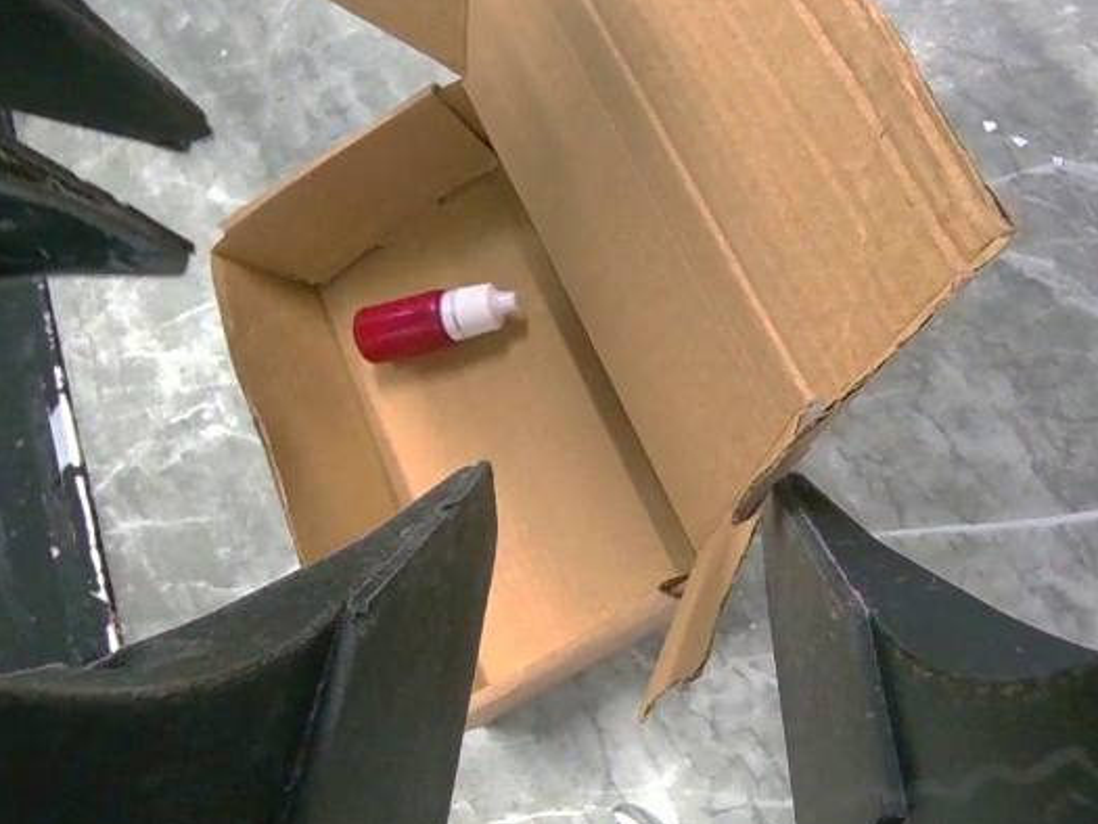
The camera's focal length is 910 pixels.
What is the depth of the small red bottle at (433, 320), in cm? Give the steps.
True size ≈ 5.9 cm
Edges: (354, 340), (515, 300)
Size in the image = sqrt((515 - 354)^2 + (340 - 300)^2) = 166 px
Depth = focal length * true size / size in the image = 910 * 5.9 / 166 = 32.3 cm
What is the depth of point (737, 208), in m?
0.157
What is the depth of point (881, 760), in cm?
6.9
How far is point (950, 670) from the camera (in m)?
0.064
